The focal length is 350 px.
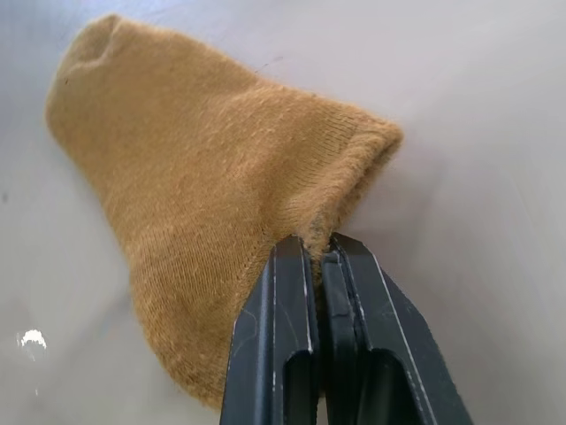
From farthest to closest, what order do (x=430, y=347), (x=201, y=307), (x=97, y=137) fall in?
(x=97, y=137)
(x=201, y=307)
(x=430, y=347)

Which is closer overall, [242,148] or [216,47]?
[242,148]

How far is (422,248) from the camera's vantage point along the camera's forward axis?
0.10 meters

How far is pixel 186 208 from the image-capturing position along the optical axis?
11.0 cm

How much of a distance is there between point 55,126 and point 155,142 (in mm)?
67

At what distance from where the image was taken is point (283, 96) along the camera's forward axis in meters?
0.11

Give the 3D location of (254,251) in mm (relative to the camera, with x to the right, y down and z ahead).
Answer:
(-7, 11, 97)

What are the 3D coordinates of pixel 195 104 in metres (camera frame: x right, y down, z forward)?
(-0.031, -0.040, 0.129)

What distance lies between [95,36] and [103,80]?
25 millimetres

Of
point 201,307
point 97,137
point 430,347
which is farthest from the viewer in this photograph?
point 97,137

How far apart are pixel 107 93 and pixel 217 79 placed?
0.05 metres

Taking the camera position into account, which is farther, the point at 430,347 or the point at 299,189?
the point at 299,189

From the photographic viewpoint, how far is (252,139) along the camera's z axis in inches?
4.31

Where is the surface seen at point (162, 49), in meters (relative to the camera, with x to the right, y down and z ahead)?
(-0.048, -0.067, 0.143)

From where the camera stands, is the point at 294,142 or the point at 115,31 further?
the point at 115,31

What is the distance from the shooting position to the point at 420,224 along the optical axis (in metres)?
0.10

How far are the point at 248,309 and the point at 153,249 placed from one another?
0.05 metres

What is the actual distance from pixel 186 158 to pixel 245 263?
4.7cm

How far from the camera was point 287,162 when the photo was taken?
10.2 centimetres

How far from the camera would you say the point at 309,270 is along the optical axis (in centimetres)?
7.3

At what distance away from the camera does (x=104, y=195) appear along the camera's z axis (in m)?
0.14

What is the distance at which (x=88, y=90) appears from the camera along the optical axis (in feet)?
0.48

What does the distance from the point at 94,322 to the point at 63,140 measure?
8.8cm
